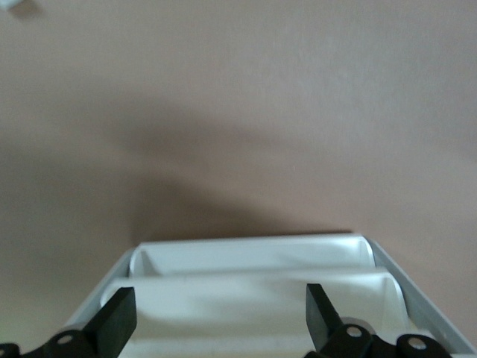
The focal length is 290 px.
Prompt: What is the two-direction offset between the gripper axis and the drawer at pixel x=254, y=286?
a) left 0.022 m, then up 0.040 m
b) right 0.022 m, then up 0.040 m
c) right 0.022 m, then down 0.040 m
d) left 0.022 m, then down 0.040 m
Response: c

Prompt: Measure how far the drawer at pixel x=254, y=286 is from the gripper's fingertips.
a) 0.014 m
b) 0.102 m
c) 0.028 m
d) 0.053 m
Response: b

